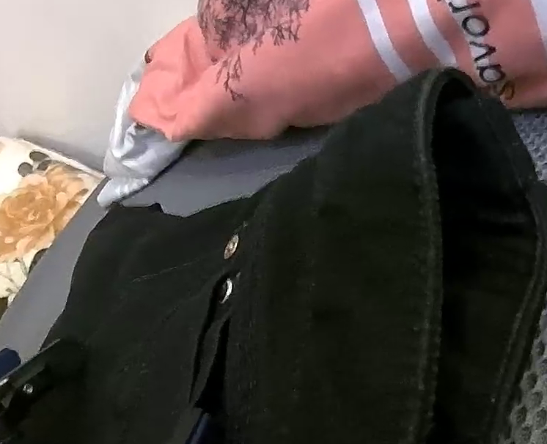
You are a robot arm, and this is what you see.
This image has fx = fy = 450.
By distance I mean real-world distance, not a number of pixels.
Input: I'd like to know the distance between the spot at (401, 64) and the spot at (139, 154).
Output: ~0.290 m
Input: How much farther from the camera is the spot at (139, 154) than the spot at (401, 64)?
Output: ~0.224 m
Input: How far is it from the spot at (277, 50) over to the spot at (385, 354)?
Output: ~0.197 m
Input: Is the spot at (87, 382) nearer the camera than the spot at (331, 73) is? Return a boolean.
Output: True
Input: How far away from the viewer does the spot at (411, 179) sit?
Output: ~0.077 m
Input: the spot at (385, 354) vs the spot at (277, 50), which is further away
Output: The spot at (277, 50)
Input: Quick check: how far is the spot at (411, 179) from the spot at (331, 73)?
Output: ~0.153 m
